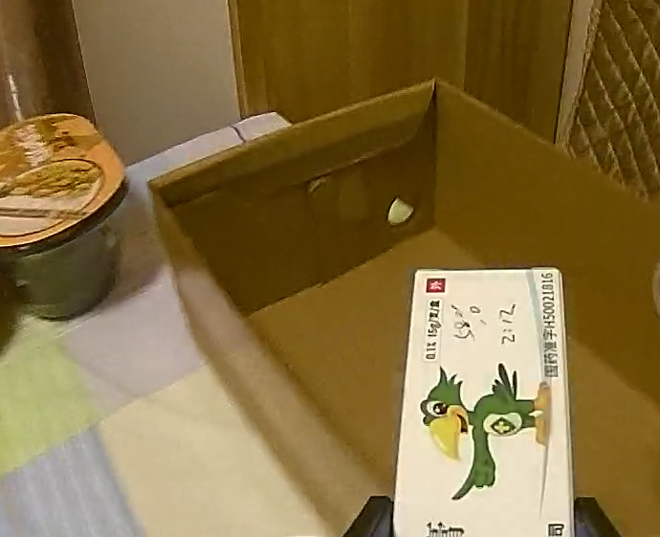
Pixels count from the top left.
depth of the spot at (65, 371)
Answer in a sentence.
The z-distance from the camera to the spot at (65, 371) is 423mm.
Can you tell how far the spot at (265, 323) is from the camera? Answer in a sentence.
The distance between the lens and the spot at (265, 323) is 435mm.
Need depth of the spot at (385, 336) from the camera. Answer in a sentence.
The distance between the lens and the spot at (385, 336) is 423mm.
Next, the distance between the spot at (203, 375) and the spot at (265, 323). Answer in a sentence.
The real-world distance between the spot at (203, 375) and the spot at (265, 323) is approximately 52mm.
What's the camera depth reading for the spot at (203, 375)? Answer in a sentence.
The depth at the spot at (203, 375) is 409mm.
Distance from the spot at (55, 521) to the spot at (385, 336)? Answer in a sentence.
In the real scene, the spot at (385, 336) and the spot at (55, 521) are separated by 219mm, point to point.
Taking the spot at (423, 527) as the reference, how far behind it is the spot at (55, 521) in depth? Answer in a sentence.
The spot at (55, 521) sits deeper in the scene than the spot at (423, 527), by 222mm.
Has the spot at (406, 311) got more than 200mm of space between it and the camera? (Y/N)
Y
